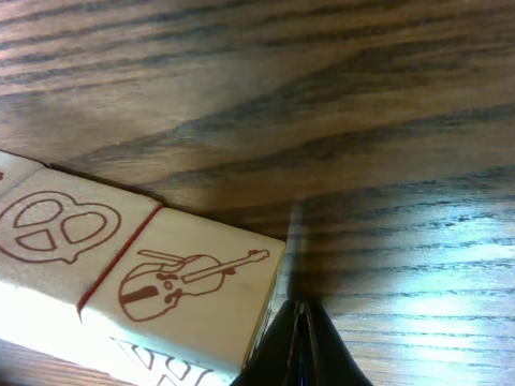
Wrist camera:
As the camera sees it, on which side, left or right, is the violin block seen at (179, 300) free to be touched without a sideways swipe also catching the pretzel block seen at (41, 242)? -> right
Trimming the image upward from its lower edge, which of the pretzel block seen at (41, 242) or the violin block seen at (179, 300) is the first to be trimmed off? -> the violin block
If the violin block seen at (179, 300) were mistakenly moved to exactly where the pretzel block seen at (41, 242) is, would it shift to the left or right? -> left
